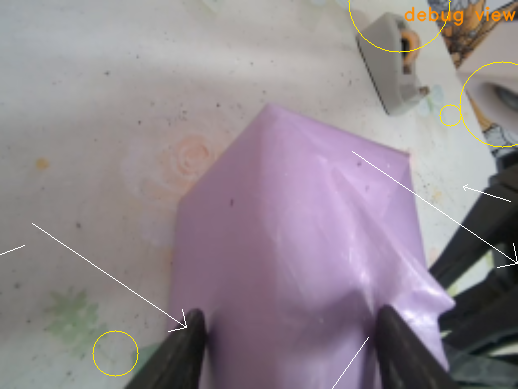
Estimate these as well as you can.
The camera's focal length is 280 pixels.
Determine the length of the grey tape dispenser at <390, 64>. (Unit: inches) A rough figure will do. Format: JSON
{"result_in": 5}
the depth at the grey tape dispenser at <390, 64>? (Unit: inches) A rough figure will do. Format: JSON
{"result_in": 14}
